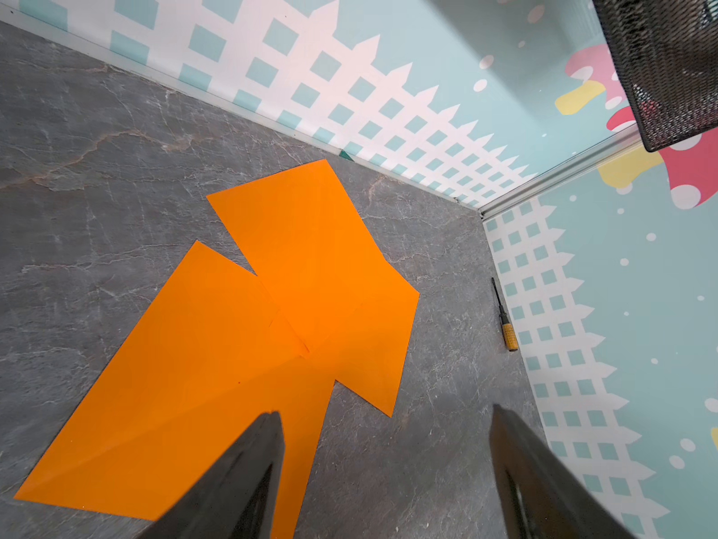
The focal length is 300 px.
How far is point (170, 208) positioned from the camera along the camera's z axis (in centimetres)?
29.8

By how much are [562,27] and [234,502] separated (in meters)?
0.55

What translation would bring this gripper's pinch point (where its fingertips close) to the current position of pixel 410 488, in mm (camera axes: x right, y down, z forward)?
(57, 202, 274)

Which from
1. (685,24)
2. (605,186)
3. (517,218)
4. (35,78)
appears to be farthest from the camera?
(517,218)

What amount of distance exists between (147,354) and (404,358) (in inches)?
11.80

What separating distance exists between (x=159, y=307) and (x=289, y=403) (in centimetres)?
14.4

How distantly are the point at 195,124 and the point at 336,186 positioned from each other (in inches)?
7.34

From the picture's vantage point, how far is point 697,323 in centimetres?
51.1

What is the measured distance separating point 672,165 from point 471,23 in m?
0.53

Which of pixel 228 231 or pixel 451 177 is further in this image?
pixel 451 177

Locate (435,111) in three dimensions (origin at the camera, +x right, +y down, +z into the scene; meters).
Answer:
(0.128, -0.243, 0.479)

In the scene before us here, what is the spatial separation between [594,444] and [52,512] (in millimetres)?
844

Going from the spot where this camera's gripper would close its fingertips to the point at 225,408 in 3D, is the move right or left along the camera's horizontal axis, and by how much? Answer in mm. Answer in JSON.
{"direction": "left", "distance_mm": 123}

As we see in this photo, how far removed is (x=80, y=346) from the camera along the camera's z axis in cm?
23.2

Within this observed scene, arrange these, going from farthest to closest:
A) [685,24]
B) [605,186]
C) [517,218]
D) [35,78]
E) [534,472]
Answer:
[517,218], [605,186], [35,78], [685,24], [534,472]

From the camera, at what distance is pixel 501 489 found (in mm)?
87

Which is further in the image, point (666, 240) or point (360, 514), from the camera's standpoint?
point (666, 240)

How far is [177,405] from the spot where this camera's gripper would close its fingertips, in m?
0.23

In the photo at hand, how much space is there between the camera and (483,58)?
0.40m

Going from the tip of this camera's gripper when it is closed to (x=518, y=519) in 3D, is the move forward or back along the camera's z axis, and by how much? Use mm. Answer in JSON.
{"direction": "back", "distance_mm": 19}

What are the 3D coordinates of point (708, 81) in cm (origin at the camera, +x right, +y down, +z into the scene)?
(31.8, -16.0, 24.4)

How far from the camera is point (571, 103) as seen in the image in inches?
19.87

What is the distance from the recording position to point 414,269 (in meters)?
0.52

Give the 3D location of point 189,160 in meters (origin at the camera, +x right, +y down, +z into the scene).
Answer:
(-0.174, -0.106, 0.325)

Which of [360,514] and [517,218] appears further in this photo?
[517,218]

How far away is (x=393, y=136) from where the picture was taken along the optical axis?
0.52 metres

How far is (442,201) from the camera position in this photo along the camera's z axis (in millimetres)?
665
